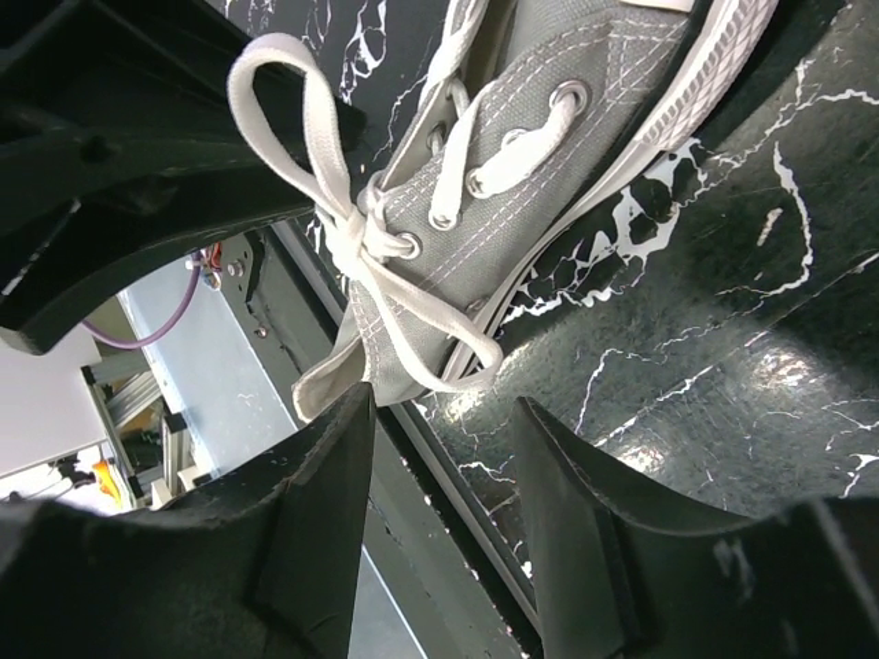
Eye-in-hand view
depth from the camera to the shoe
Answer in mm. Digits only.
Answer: 127
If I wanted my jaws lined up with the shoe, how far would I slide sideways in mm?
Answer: right by 40
